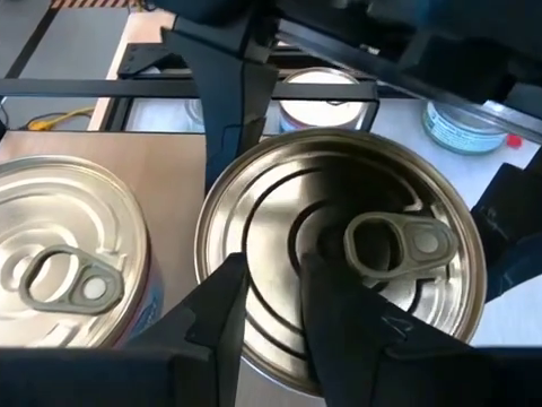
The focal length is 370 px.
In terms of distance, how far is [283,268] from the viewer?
11.8cm

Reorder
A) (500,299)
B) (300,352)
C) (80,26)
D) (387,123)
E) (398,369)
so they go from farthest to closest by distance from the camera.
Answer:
(80,26) → (387,123) → (500,299) → (300,352) → (398,369)

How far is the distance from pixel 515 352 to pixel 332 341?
1.79 inches

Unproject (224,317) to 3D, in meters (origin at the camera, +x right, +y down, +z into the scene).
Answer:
(-0.009, 0.021, 0.068)

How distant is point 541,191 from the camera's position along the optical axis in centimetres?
11.6

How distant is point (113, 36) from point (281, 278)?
1761mm

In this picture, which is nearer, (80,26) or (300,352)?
(300,352)

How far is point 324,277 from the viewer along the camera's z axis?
90mm

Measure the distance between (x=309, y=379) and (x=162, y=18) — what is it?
1.345 ft

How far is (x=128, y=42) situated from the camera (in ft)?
1.24

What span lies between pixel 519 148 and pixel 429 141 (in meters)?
0.08

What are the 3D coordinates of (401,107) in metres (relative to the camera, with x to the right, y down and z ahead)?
(0.123, -0.090, 0.359)

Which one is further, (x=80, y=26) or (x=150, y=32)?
(x=80, y=26)

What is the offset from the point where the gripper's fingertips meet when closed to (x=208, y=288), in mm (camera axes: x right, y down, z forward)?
(-14, -2, -29)

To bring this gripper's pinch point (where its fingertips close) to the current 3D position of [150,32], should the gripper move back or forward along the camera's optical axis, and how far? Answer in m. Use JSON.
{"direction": "forward", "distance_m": 0.277}

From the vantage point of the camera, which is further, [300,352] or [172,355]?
[300,352]

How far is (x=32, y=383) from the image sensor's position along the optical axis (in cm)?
3.4

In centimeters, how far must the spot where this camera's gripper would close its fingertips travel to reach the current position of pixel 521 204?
7.9

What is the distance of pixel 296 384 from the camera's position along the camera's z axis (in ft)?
0.34

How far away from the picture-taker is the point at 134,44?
37.5 cm

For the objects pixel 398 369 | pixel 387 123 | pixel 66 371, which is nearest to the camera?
pixel 66 371

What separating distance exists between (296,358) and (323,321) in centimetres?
2.7

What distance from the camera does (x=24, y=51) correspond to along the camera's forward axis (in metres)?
1.51

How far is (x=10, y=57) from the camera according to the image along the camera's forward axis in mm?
1493

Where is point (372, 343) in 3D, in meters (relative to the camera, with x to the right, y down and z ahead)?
(0.017, 0.023, 0.062)

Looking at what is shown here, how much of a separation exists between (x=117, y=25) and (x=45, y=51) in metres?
0.33

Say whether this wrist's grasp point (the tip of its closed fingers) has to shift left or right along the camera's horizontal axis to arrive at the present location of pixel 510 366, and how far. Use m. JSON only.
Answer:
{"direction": "right", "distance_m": 0.023}
